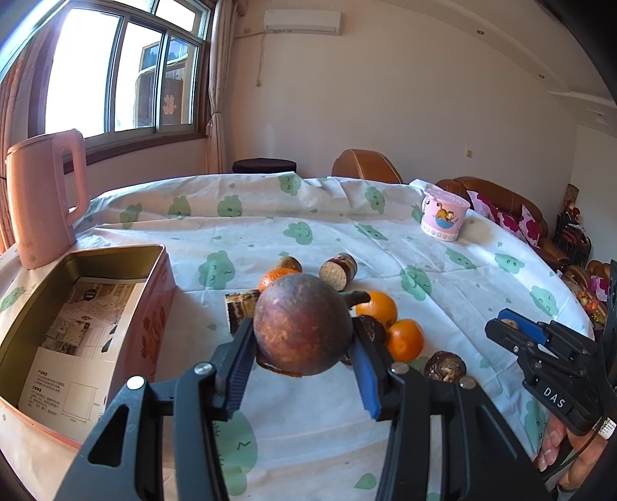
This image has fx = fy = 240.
Scanning the image column by column from right to left, which do you reach first, the dark wrinkled fruit near (x=444, y=366) or the large brown-purple fruit near (x=303, y=326)?
the dark wrinkled fruit
If a cover slid in from the right edge of the image, would the large brown-purple fruit near (x=303, y=326) be hidden after or before the dark wrinkled fruit near (x=444, y=366)?
after
If an ultrasonic sensor beside the lens pinged both, which echo would return last: the dark wrinkled fruit near (x=444, y=366) or the large brown-purple fruit near (x=303, y=326)?
the dark wrinkled fruit
